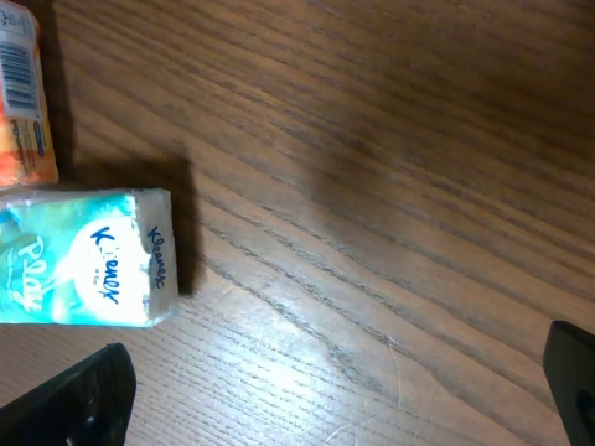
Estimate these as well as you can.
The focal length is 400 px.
sensor-to-surface at (x=443, y=208) distance (m) = 0.151
dist the surface at (x=381, y=304) to the surface at (x=573, y=30) (m) = 0.122
sensor-to-surface at (x=415, y=351) distance (m) = 0.161
the surface at (x=277, y=226) depth estimate (m) = 0.168
